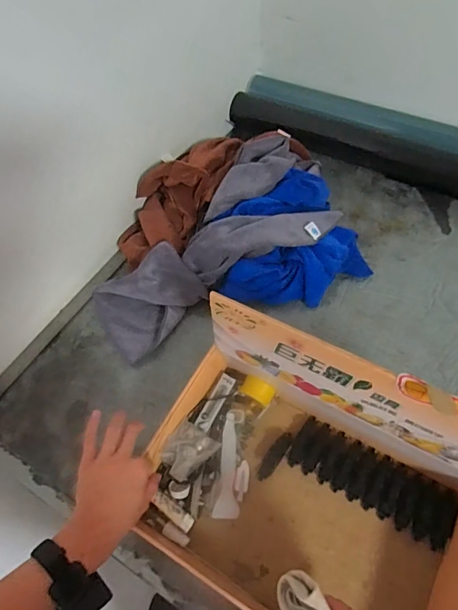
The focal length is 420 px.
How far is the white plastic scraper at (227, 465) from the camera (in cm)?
63.0
